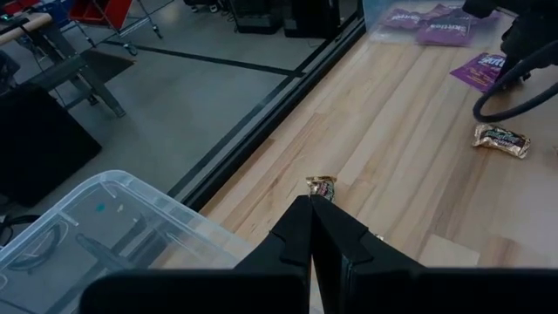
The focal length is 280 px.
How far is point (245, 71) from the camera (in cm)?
238.8
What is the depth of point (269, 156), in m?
0.41
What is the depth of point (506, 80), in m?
0.36
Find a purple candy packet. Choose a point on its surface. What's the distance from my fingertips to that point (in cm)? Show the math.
Where the fingertips would meet: at (306, 208), depth: about 11.0 cm
Purple candy packet: at (446, 31), depth: about 46.2 cm
Forward = object depth - fingertip depth = 46.2 - 11.0 = 35.2 cm
Right of the fingertips: about 26.5 cm
Down from the fingertips: about -23.0 cm
Straight-line distance = sqrt(forward^2 + right^2 + down^2) = sqrt(35.2^2 + 26.5^2 + (-23.0)^2) = 49.7 cm
